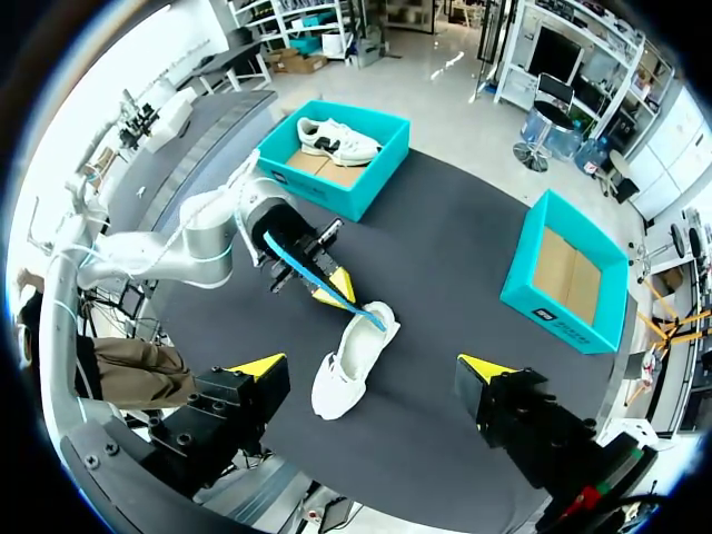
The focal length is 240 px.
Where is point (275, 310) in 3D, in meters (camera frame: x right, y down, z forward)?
(-0.252, 0.095, 0.559)

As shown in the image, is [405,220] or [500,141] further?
[500,141]

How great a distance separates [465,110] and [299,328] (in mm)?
2463

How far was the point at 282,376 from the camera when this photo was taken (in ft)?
0.310

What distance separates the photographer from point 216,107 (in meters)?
0.980

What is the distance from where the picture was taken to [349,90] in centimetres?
201.8

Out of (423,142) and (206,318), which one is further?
(423,142)

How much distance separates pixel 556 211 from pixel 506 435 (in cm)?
67.8

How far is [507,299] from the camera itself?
1.630ft

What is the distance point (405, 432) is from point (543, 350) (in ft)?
1.343

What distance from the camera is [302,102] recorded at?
128.0 centimetres

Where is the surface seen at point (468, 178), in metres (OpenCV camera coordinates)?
(0.291, -0.292, 0.632)

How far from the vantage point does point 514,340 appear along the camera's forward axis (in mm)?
491

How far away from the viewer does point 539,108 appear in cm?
109.0

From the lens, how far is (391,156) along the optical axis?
566 mm

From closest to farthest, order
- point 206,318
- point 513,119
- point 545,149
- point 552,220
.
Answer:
point 552,220, point 206,318, point 545,149, point 513,119

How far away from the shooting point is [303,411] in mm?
482

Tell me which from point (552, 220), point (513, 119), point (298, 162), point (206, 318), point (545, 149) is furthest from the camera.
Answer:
point (513, 119)

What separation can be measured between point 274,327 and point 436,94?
2.673 metres

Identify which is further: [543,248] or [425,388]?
[543,248]

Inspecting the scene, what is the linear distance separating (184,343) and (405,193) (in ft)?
2.764

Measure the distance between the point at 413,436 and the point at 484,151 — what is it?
2044 mm

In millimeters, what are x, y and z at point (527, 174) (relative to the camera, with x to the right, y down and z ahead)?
(1329, -859, 1561)
